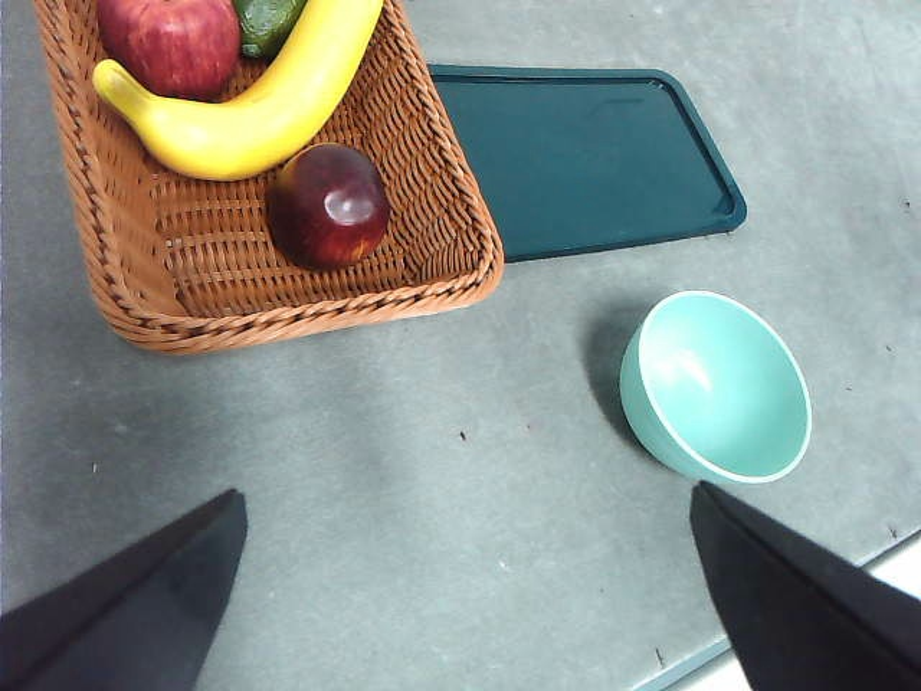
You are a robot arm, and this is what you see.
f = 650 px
Is the pointing axis of your fingers within 5 centimetres of the plum? (yes/no)

no

Find the gripper displacement, left-right and up-down in the camera view, that aligns it with the wicker basket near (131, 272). I need it in centimeters.

left by 15 / up by 0

Measure the gap from the fingertips to the red apple. I need it in centimeters.

31

how do i move the hand so it points straight at the yellow banana, left/right and up/down
I need it in centimeters.

left by 12 / up by 7

How far forward until the jaws are level with the wicker basket (centimeters)?

17

How far does the TCP still need to travel forward to reach the level of the plum (centimeters)?

22

